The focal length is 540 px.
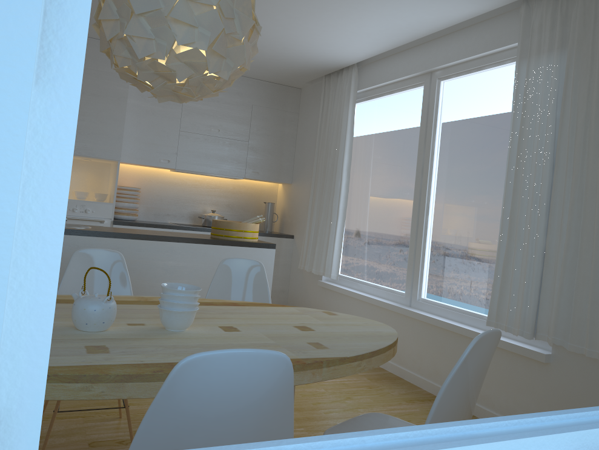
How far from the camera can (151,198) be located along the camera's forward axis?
19.9ft

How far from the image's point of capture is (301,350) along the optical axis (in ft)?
6.16

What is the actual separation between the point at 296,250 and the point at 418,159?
2.18m

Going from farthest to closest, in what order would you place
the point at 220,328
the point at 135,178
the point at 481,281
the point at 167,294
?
the point at 135,178 → the point at 481,281 → the point at 220,328 → the point at 167,294

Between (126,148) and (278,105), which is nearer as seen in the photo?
(126,148)

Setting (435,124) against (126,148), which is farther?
(126,148)

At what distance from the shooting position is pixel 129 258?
368 cm

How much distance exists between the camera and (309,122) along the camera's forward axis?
610 cm

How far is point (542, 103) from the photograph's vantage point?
10.4 ft

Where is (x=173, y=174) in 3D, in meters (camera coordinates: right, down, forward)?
(-1.45, -0.58, 6.15)

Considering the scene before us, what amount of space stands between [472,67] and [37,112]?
13.2 ft

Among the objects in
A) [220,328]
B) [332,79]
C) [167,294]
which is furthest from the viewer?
[332,79]

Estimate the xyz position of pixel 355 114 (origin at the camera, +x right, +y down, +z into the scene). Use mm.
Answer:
(568, -1120, 5403)

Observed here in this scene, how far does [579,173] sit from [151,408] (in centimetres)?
267

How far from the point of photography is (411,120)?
4568 millimetres

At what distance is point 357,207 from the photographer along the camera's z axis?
5240mm

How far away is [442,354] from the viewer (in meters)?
3.91

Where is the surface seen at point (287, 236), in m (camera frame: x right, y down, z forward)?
(-0.13, 0.13, 6.19)

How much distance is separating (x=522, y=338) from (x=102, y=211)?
394cm

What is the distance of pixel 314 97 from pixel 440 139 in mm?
2197

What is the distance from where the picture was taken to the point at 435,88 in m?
4.26

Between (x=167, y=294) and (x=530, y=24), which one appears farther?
(x=530, y=24)

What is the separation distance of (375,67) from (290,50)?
0.82m
